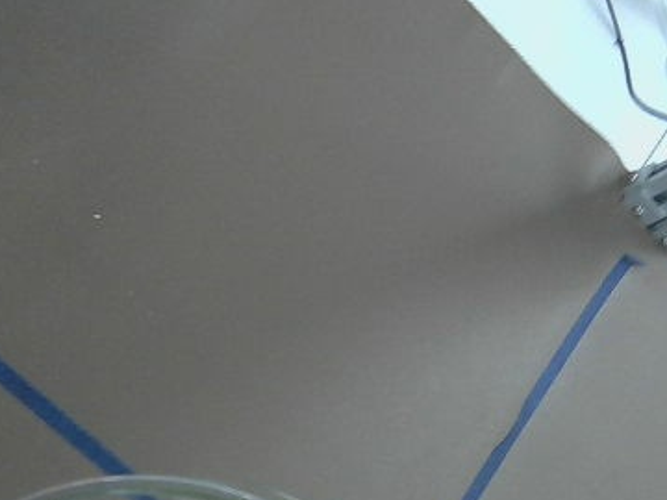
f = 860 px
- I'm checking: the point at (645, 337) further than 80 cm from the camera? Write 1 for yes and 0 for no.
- 0
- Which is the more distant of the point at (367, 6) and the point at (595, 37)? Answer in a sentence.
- I'd go with the point at (595, 37).
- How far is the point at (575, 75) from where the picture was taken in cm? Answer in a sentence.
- It's 80.3 cm away.
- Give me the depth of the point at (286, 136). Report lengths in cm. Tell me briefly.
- 55.2 cm, roughly.
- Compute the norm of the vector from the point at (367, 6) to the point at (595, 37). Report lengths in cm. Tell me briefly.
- About 31.9 cm apart.
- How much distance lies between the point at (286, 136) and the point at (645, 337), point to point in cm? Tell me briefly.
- About 29.6 cm, straight-line.
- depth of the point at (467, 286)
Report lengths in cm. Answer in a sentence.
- Its depth is about 56.8 cm.
